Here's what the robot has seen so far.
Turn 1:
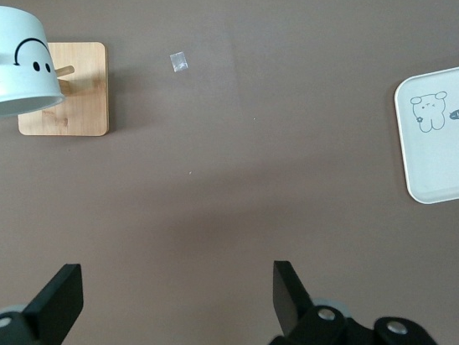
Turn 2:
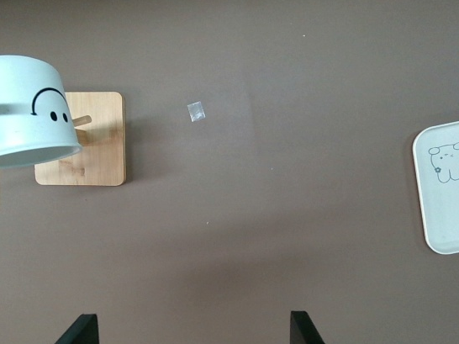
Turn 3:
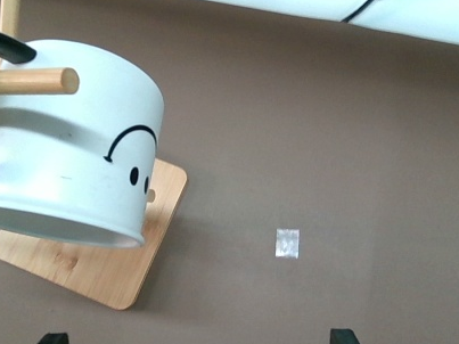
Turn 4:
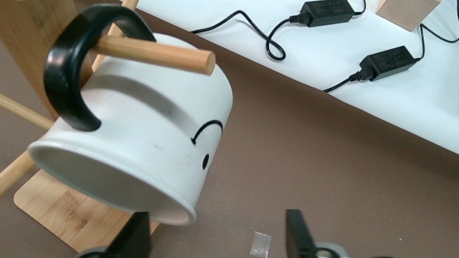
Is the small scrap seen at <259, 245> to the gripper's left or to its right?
right
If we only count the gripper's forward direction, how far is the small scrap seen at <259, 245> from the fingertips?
23.6 cm
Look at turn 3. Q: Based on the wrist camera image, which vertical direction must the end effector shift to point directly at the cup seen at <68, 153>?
up
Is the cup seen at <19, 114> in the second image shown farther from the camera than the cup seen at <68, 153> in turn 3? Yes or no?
yes
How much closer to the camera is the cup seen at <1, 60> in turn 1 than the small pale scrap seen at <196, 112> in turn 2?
27.2 cm
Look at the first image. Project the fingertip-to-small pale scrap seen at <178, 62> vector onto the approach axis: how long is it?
41.2 cm
